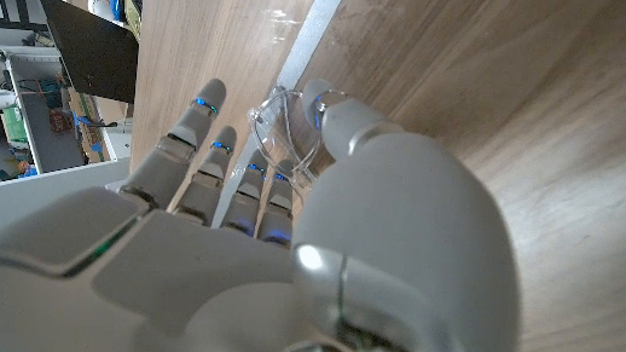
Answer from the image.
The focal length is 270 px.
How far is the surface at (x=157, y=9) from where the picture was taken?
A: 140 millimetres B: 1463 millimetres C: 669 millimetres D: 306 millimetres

D

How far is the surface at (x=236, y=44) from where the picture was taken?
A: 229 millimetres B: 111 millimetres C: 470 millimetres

A

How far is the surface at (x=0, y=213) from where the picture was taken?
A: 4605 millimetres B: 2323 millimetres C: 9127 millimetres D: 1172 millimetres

D

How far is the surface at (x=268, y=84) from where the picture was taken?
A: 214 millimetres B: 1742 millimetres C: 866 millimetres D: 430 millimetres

A

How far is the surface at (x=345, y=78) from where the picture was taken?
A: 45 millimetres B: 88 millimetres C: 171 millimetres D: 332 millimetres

C

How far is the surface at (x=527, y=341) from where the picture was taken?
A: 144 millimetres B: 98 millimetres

A

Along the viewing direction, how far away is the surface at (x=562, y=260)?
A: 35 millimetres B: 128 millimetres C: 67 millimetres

B

